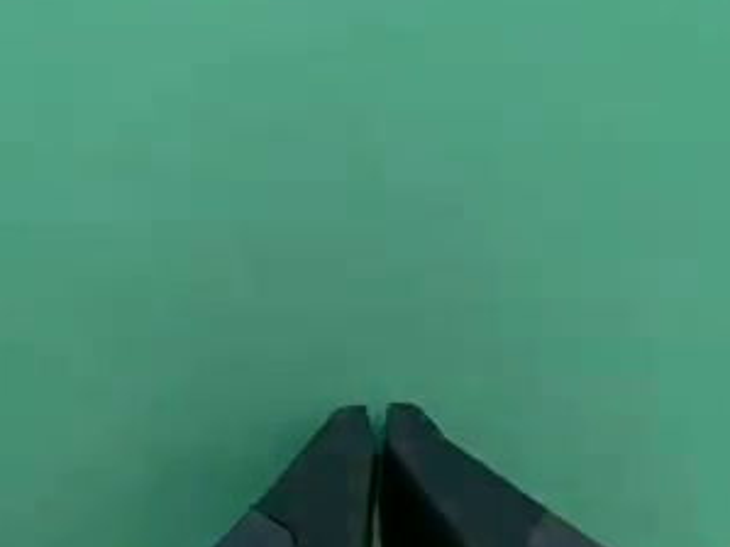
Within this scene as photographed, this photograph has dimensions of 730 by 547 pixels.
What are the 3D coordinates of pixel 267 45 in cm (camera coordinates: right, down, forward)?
(-1.4, -3.2, 11.3)

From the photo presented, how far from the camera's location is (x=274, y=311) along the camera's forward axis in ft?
0.365

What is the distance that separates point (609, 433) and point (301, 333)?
5.0 cm

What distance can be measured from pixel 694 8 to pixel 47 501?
121 mm

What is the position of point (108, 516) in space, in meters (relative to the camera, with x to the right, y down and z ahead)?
(-0.035, 0.033, 0.104)

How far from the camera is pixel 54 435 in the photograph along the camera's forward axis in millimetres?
102

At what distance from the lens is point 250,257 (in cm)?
11.1

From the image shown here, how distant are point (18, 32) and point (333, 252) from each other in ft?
0.171

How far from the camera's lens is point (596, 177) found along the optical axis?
12.5cm

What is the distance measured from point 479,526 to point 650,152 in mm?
78

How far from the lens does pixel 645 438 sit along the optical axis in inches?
4.89

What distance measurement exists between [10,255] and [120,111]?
25 millimetres

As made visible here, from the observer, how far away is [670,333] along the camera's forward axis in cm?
12.6

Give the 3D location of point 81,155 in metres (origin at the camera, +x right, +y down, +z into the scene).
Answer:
(-0.039, -0.016, 0.105)

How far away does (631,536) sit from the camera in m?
0.122

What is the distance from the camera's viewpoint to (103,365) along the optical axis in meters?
0.104

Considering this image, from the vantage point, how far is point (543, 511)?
0.075m

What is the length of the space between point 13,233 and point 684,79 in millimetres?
103
